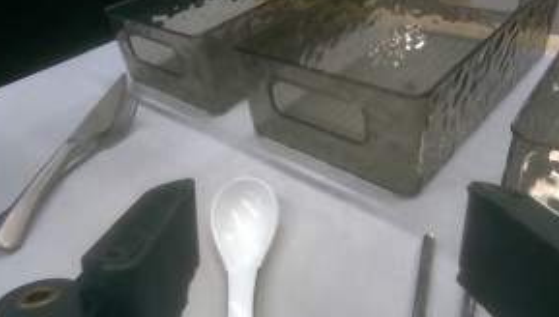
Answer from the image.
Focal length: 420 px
Prompt: From the camera, how far is the point at (256, 153)?
(1) 33.5 cm (2) 61.0 cm
Response: 1

Prompt: Find the distance between the point at (412, 248) and the camera.
(1) 49.5 cm (2) 71.0 cm (3) 34.5 cm (4) 24.1 cm
Response: 4

Prompt: Next, the distance between the point at (267, 124) and the point at (536, 261).
(1) 14.1 cm (2) 27.7 cm
Response: 2

Prompt: How far does the camera sit from the point at (267, 124)?
(1) 68.5 cm (2) 139.6 cm (3) 33.6 cm
Response: 3

Prompt: How far does the point at (134, 6) lie from the point of view of this shot?
(1) 106.6 cm (2) 27.9 cm (3) 68.2 cm (4) 43.6 cm
Response: 4

Prompt: The point at (449, 145) — depth?
(1) 16.4 cm (2) 28.5 cm (3) 49.4 cm (4) 9.5 cm
Response: 2

Prompt: What's the depth to the point at (530, 267)?
(1) 6.9 cm (2) 11.1 cm
Response: 1

Prompt: What distance is the point at (536, 261) from the camera at?
(1) 3.5 cm (2) 6.7 cm
Response: 2

